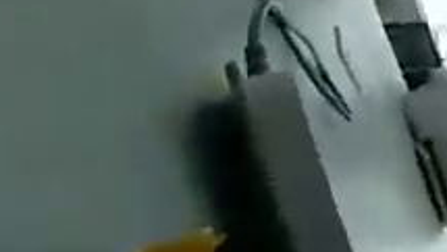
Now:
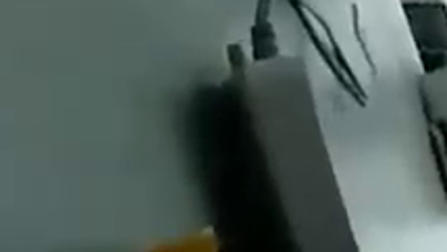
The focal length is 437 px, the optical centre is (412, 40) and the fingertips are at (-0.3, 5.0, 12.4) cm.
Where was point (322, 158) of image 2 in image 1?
[318, 171]
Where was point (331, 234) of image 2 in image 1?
[329, 244]
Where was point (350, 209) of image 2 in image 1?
[346, 221]
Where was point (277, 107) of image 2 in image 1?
[272, 122]
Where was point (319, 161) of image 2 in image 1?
[315, 174]
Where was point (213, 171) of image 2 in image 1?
[215, 185]
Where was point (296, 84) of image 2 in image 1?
[288, 99]
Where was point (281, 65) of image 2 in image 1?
[273, 80]
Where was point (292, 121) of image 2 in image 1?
[287, 136]
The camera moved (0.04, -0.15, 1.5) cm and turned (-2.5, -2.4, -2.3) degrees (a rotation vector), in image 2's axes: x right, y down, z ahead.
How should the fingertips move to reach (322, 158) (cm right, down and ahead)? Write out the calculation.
Match in image 1: (318, 171)
Lens distortion: too large to triangulate
Estimated depth ≈ 15.3 cm
Right of the camera ≈ -3.3 cm
Down from the camera ≈ 4.3 cm
Offset = (right, down, depth) - fingertips = (-3.3, 4.3, 15.3) - (-0.3, 5.0, 12.4) = (-3.0, -0.7, 2.9) cm
Between the fingers? no
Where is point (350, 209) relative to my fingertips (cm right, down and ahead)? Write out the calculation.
Match in image 1: (346, 221)
Lens distortion: too large to triangulate
Estimated depth ≈ 31.7 cm
Right of the camera ≈ -4.8 cm
Down from the camera ≈ 13.0 cm
Offset = (right, down, depth) - fingertips = (-4.8, 13.0, 31.7) - (-0.3, 5.0, 12.4) = (-4.5, 8.0, 19.3) cm
Between the fingers? no
